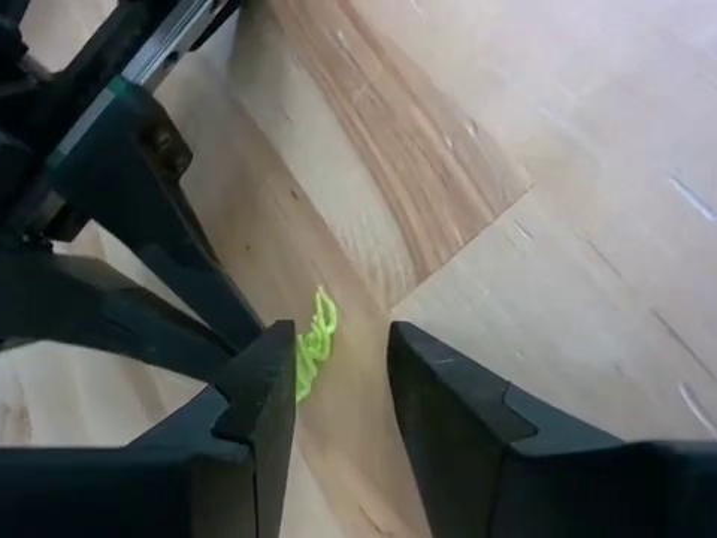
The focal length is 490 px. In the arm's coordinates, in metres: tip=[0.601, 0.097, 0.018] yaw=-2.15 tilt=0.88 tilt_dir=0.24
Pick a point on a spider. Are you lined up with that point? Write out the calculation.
Spider: at (317, 347)
Going straight down, the gripper lands at: (376, 352)
Offset right in the picture ≈ -0.017 m
Offset up in the picture ≈ 0.002 m
Picture right, in the arm's axes = (cos(yaw), sin(yaw)) = (cos(-2.15), sin(-2.15)) = (-0.547, -0.837)
Picture up, in the arm's axes = (-sin(yaw), cos(yaw)) = (0.837, -0.547)
Move = offset right × picture right + offset up × picture up = -0.017 × (-0.547, -0.837) + 0.002 × (0.837, -0.547) = (0.011, 0.013) m
New position = tip + move = (0.601, 0.097) + (0.011, 0.013) = (0.612, 0.110) m
Distance to move = √(0.011² + 0.013²) = 0.017 m
Lined up (within 0.02 m)? 0.017 < 0.02, so yes
